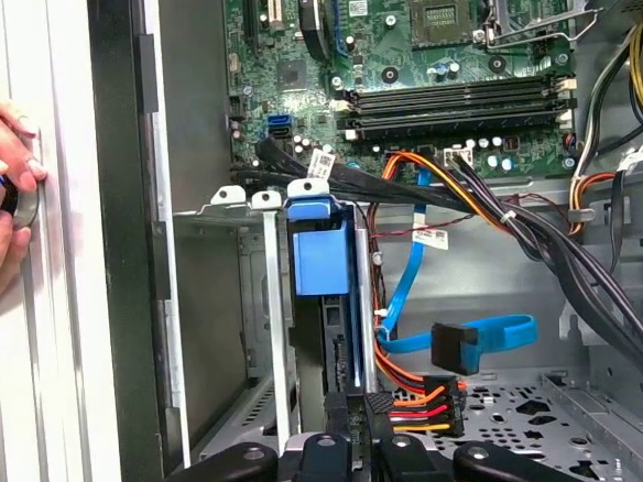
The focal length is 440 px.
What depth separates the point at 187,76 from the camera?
0.804ft

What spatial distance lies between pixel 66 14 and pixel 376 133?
28.6 cm

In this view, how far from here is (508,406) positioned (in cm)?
27.8

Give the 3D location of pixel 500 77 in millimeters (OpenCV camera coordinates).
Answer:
(126, -115, 305)

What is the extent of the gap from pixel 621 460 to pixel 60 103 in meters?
0.457

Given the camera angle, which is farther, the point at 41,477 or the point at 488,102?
the point at 41,477

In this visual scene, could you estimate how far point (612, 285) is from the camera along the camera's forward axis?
21.4cm

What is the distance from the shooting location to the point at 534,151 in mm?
303

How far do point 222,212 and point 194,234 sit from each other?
0.189 feet

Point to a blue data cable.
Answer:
(473, 339)

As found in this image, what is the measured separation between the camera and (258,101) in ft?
1.075

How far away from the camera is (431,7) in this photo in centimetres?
31.0

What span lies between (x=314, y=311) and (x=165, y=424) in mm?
75

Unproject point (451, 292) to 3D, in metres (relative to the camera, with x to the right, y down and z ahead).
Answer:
(0.099, 0.039, 0.328)

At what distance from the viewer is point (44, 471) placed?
373mm

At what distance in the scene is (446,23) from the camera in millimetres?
309

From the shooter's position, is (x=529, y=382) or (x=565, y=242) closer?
(x=565, y=242)
